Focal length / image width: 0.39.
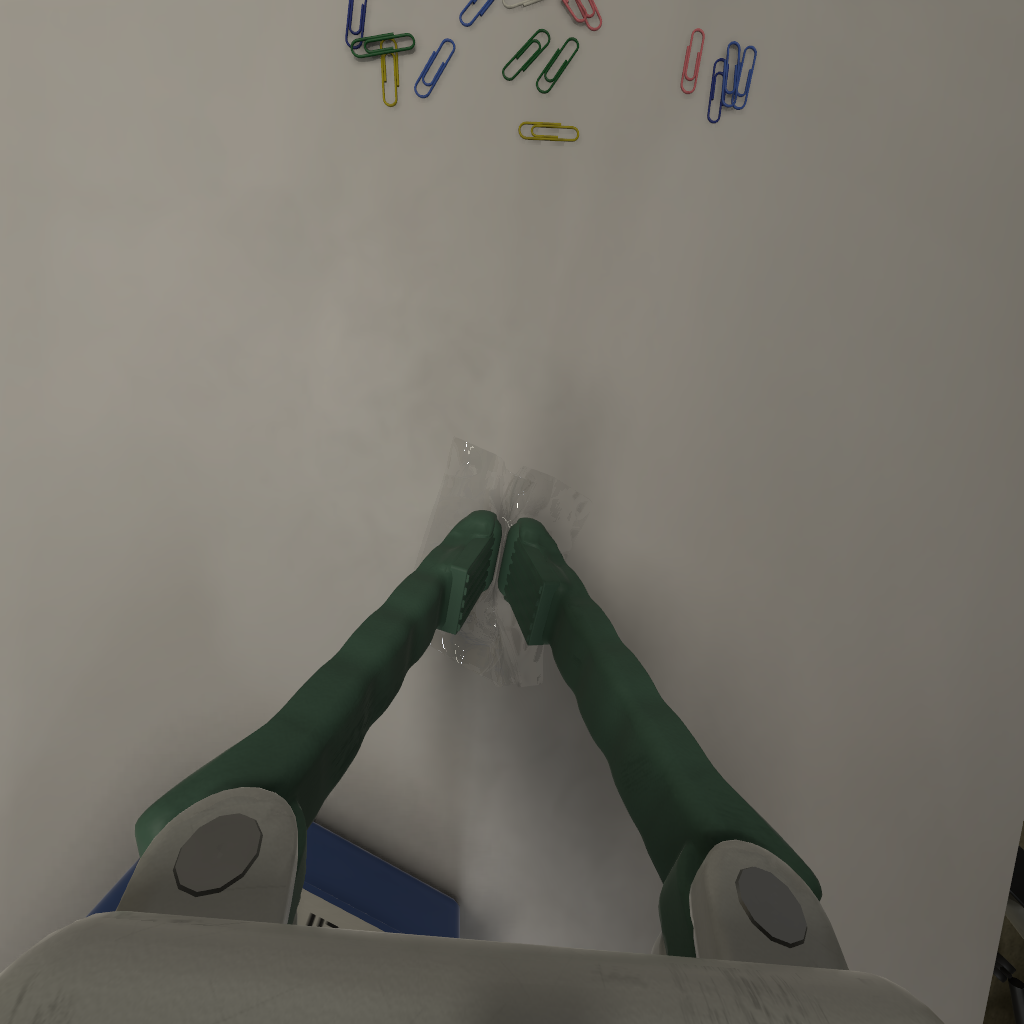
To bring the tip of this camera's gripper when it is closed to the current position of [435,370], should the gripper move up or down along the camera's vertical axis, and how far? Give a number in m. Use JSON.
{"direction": "up", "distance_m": 0.081}

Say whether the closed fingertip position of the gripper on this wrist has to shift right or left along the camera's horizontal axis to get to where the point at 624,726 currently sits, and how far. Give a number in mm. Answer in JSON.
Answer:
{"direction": "right", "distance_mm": 30}

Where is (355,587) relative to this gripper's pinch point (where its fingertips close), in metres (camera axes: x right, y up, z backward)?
(-0.071, -0.021, -0.035)

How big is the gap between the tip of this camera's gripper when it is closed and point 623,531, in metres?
0.075

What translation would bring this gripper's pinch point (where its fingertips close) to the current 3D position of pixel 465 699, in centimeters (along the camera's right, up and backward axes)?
(-1.9, -8.0, -4.5)

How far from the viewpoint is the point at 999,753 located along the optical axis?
25.1 cm

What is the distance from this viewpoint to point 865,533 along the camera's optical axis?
231 mm

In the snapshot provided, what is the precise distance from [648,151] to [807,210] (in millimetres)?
83

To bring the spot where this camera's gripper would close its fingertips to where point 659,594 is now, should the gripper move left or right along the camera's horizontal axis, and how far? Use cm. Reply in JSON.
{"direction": "right", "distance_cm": 8.0}

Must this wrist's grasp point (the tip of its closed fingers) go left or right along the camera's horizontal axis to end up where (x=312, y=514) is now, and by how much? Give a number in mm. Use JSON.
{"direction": "left", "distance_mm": 89}

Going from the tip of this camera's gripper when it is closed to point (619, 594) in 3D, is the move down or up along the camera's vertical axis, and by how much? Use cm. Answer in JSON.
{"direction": "down", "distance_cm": 2.7}

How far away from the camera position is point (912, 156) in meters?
0.214

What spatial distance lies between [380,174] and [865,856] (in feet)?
1.434

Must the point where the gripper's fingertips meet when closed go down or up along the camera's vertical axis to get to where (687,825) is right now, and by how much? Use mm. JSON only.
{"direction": "down", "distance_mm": 41}

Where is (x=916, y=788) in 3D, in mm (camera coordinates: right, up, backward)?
(230, -157, -248)

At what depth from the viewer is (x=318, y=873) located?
197 mm

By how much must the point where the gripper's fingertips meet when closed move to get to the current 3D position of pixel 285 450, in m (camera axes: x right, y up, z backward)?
(-0.100, 0.043, -0.026)

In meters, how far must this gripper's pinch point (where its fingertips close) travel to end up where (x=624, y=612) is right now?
0.087

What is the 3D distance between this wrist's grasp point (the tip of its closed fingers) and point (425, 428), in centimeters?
7.2
